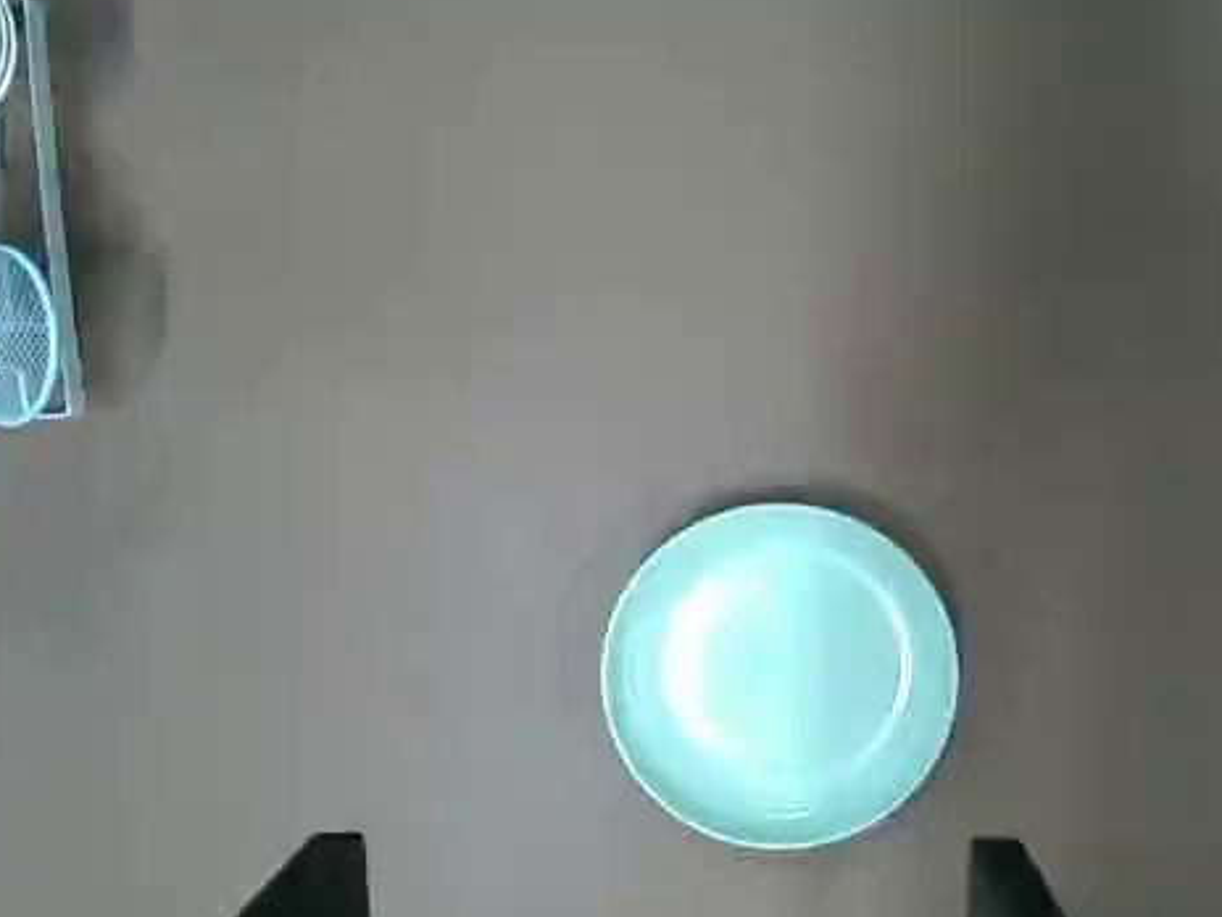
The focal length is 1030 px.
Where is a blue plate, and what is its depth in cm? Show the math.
Pixel: (780, 652)
Opposite edges: (601, 675), (957, 675)
Size in the image = 957 − 601 = 356 px
True size ≈ 20.2 cm
Depth = focal length × true size ÷ size in the image = 1030 × 20.2 ÷ 356 = 58.4 cm
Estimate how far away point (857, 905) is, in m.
0.616
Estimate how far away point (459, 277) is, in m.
0.586
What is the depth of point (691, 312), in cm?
58.3
